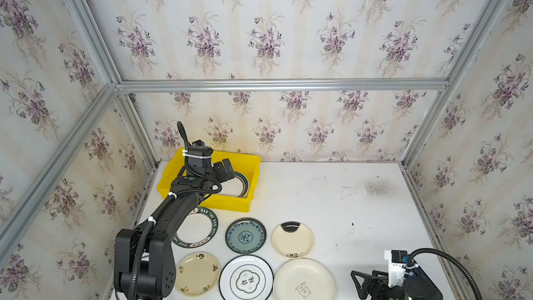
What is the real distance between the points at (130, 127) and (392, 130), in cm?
109.8
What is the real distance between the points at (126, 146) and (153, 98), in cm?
22.5
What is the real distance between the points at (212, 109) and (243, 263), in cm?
63.6
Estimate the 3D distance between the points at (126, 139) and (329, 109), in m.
0.83
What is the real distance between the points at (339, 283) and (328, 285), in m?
0.04
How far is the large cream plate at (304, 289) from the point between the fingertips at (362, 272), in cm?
20.3
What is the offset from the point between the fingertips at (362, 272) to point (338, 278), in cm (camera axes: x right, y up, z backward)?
-3.9, -6.2, -12.6
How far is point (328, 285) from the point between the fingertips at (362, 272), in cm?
14.9
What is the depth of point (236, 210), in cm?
106.6
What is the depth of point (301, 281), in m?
0.88
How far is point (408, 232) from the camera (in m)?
1.02
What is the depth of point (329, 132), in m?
1.20
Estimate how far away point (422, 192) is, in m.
1.20
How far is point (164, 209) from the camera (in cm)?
56.0
